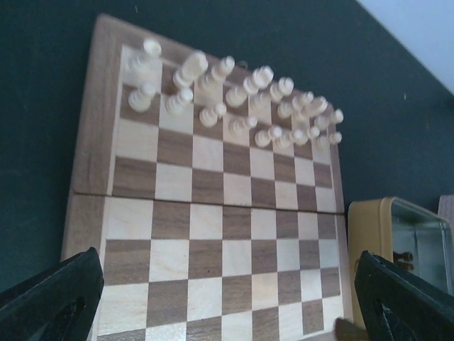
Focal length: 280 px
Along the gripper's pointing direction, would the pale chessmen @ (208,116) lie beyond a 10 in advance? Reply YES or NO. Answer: NO
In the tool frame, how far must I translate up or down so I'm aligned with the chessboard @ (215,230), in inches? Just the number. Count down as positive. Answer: 2.9
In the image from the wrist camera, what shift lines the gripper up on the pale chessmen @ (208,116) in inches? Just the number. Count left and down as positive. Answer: (0.8, -0.4)
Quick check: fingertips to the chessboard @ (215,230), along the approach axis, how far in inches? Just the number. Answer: 4.6
